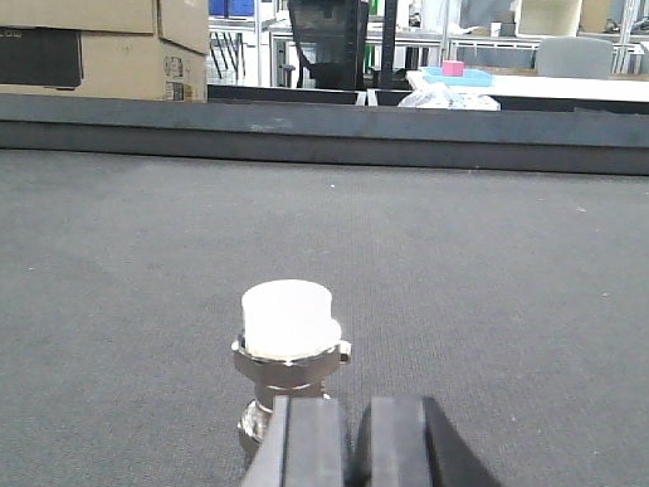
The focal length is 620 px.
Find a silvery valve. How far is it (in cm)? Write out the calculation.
Pixel: (288, 347)
Edges: (238, 369), (349, 360)
Apparent size = √((349 - 238)² + (369 - 360)²) = 111 px
True size ≈ 4.6 cm
Depth = focal length × true size / apparent size = 620 × 4.6 / 111 = 25.7 cm
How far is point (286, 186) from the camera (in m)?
0.783
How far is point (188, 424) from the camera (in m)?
0.344
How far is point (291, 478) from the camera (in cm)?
8.6
